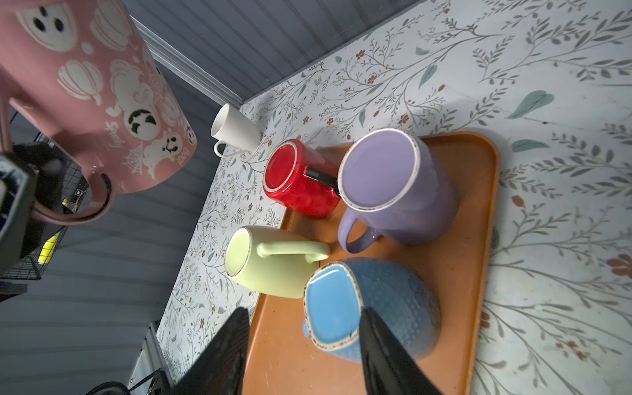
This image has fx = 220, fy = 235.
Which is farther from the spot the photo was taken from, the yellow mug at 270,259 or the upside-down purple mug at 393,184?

yellow mug

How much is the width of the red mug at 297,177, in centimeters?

7.9

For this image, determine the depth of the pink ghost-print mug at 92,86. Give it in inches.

5.1

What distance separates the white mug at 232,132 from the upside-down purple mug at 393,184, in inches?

17.1

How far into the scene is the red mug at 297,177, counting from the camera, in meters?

0.267

